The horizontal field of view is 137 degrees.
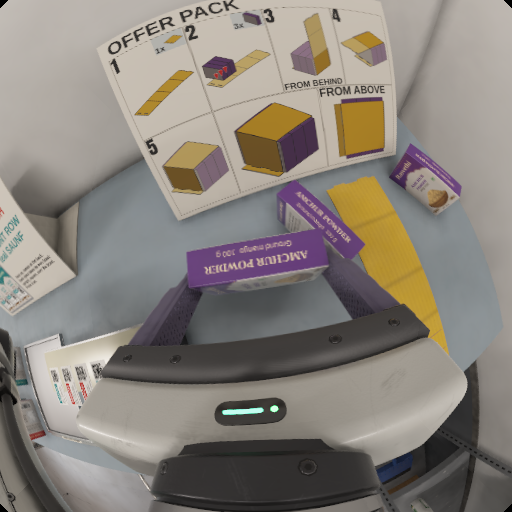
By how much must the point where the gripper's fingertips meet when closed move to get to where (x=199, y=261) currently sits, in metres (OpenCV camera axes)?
(-0.049, -0.006, -0.037)

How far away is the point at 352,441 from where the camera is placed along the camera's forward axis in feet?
0.11

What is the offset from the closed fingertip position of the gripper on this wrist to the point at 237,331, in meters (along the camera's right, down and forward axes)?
(-0.028, 0.092, 0.072)

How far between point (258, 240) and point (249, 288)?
0.06m

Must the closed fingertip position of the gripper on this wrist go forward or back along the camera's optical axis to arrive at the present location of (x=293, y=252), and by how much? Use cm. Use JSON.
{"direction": "back", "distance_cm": 4.3}

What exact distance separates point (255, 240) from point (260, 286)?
0.195 ft

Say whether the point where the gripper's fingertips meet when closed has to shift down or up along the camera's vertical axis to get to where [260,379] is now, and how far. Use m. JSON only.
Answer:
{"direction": "down", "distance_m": 0.027}

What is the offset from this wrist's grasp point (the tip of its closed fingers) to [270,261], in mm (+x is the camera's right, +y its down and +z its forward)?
(8, -7, -43)

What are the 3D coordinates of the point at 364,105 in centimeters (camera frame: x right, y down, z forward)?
(17.3, -24.0, 25.3)

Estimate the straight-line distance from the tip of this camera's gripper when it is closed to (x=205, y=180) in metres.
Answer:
0.17

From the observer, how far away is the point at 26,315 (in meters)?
0.33

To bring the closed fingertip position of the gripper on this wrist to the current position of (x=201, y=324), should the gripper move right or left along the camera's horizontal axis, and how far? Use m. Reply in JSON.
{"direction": "left", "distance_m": 0.080}

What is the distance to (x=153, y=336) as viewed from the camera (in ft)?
0.34

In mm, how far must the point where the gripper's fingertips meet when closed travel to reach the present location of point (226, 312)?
113

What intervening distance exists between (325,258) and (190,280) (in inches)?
4.28

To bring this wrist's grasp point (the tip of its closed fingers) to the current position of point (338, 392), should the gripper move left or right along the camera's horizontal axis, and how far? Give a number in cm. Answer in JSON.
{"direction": "right", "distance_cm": 1.9}

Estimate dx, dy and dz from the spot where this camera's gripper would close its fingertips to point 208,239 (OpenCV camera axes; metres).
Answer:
(-0.075, -0.036, 0.111)

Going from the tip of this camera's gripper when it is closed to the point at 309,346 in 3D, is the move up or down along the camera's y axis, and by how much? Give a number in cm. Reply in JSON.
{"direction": "down", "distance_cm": 2.0}

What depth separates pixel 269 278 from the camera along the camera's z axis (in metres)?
0.17

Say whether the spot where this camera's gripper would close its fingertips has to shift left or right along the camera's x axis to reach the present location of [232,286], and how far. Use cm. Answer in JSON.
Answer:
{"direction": "left", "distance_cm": 2.3}
